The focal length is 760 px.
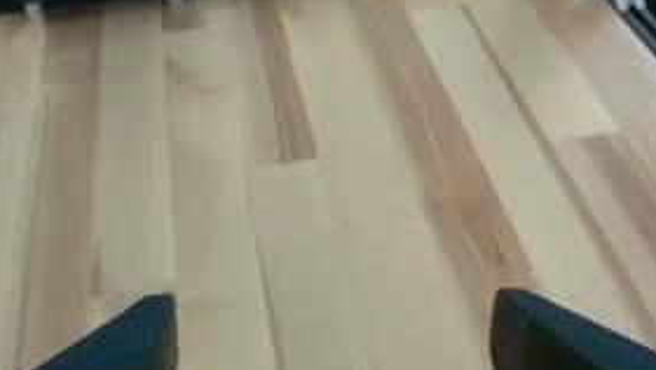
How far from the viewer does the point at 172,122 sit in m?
0.477

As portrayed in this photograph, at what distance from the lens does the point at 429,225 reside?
412 millimetres

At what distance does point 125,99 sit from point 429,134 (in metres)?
0.199

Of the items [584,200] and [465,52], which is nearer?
[584,200]

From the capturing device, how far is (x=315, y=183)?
1.429 ft

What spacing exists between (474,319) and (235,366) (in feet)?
0.380

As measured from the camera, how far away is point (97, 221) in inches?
16.39

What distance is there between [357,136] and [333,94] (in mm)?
44

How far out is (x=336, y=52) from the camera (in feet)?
1.739

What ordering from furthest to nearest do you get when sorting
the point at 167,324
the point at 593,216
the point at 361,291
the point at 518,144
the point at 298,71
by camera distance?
the point at 298,71
the point at 518,144
the point at 593,216
the point at 361,291
the point at 167,324

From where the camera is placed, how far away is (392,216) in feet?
1.366

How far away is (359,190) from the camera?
0.432m

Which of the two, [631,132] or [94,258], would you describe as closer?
[94,258]

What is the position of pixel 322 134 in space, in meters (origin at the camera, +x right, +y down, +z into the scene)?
(-0.005, -0.031, 0.466)

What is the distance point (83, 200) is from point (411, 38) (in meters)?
0.254

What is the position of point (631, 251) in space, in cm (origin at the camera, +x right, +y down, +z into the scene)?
(15.2, 3.4, 39.7)

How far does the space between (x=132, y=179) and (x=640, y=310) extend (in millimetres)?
279

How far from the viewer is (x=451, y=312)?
0.371 metres

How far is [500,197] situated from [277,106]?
0.152m

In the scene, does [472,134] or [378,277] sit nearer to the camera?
[378,277]

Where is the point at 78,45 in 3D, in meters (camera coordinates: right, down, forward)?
(-0.183, -0.102, 0.541)

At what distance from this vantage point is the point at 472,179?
0.437 metres

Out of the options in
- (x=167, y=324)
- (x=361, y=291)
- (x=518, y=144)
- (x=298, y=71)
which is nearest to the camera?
(x=167, y=324)
